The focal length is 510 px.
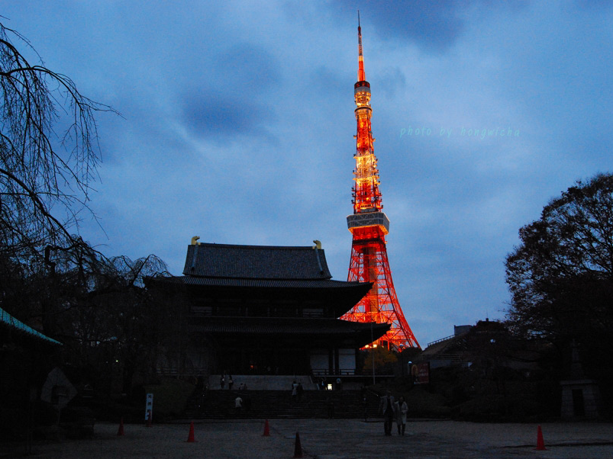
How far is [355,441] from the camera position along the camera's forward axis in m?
15.0

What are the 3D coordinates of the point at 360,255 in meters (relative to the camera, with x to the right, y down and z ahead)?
(7.72, 3.75, 73.08)

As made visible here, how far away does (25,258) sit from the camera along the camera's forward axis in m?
5.98

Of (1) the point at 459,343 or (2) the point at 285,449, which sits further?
(1) the point at 459,343

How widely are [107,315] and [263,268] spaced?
28.6 m

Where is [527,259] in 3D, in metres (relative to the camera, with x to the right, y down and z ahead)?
(11.61, 1.59, 27.03)

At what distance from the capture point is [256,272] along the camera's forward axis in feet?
147

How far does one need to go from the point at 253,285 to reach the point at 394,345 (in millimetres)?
34307

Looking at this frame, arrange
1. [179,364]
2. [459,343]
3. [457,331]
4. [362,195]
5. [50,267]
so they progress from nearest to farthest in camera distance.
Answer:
1. [50,267]
2. [179,364]
3. [459,343]
4. [457,331]
5. [362,195]

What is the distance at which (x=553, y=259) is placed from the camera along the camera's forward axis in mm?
25746

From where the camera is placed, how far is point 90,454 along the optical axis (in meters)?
11.6

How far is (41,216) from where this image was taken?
17.0ft

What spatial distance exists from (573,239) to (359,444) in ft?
55.6

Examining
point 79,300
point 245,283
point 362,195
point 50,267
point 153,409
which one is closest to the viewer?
point 50,267

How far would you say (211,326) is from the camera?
36.9 m

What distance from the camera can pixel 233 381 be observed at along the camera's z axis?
34489 mm

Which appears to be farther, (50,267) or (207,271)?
(207,271)

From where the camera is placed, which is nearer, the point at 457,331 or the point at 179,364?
the point at 179,364

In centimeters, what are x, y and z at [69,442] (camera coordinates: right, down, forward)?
(-669, 603, 1448)

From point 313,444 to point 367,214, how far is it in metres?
60.5

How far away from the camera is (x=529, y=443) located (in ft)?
43.9

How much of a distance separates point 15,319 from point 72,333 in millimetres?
10435

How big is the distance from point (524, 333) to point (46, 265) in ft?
78.7
